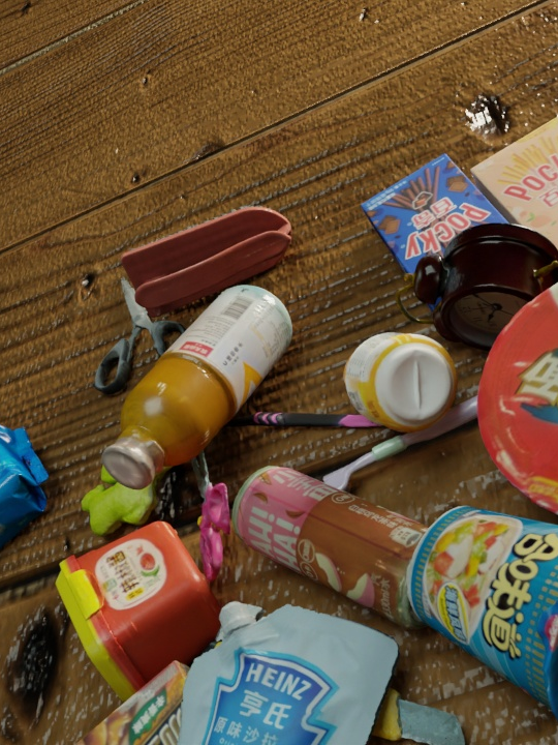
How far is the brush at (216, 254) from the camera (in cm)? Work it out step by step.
Opposite edges: (133, 288), (291, 227)
Physical size across the line of sight ≈ 14.6 cm
Apparent size = √((291 − 133)² + (288 − 227)²) = 169 px
Focal length ≈ 950 px
Distance = focal length × physical size / apparent size = 950 × 14.6 / 169 = 82.1 cm
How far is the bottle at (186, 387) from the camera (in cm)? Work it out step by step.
Opposite edges: (277, 297), (115, 480)
Physical size across the line of sight ≈ 17.7 cm
Apparent size = √((277 − 115)² + (480 − 297)²) = 244 px
Distance = focal length × physical size / apparent size = 950 × 17.7 / 244 = 68.9 cm
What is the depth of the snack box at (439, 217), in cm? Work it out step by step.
Opposite edges: (384, 242), (477, 186)
Physical size across the line of sight ≈ 8.6 cm
Apparent size = √((477 − 384)² + (242 − 186)²) = 109 px
Distance = focal length × physical size / apparent size = 950 × 8.6 / 109 = 75.0 cm
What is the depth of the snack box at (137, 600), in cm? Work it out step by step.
Opposite edges: (116, 539), (188, 663)
Physical size across the line of sight ≈ 9.1 cm
Apparent size = √((188 − 116)² + (663 − 539)²) = 143 px
Distance = focal length × physical size / apparent size = 950 × 9.1 / 143 = 60.5 cm
